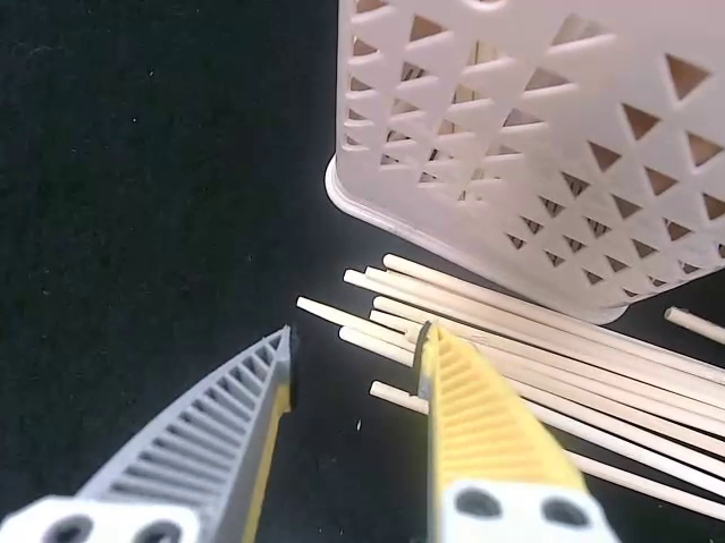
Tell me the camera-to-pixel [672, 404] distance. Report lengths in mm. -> 212
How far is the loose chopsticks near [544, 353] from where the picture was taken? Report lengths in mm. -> 216
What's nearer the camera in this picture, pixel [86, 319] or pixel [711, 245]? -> pixel [711, 245]
